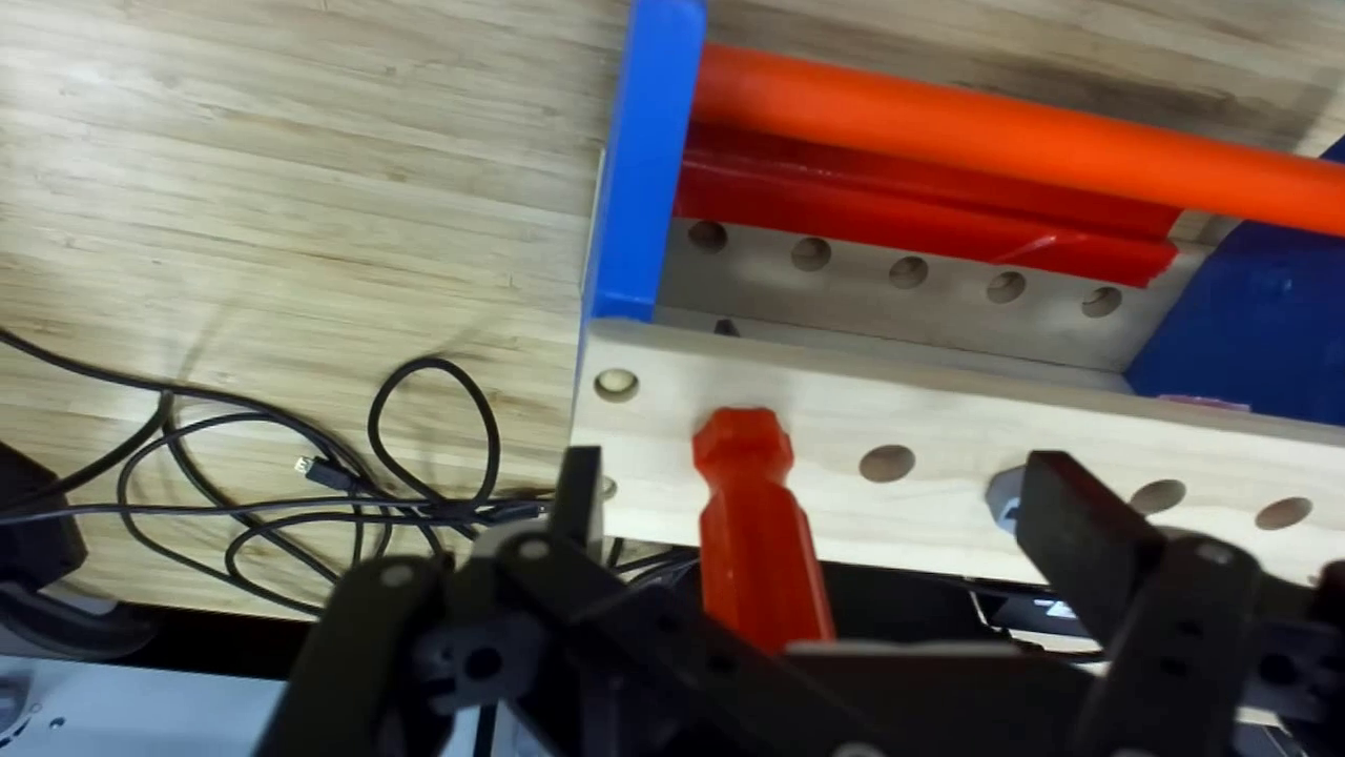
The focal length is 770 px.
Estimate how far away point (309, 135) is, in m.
0.27
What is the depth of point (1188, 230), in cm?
29.7
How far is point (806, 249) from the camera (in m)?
0.30
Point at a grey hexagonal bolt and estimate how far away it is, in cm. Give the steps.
Pixel: (996, 500)
Edge pixels: (998, 526), (1007, 470)
Span in the image = √((1007 − 998)² + (526 − 470)²) = 57 px
Real span ≈ 1.5 cm
Distance from the camera = focal length × real span / span in the image = 770 × 1.5 / 57 = 20.3 cm
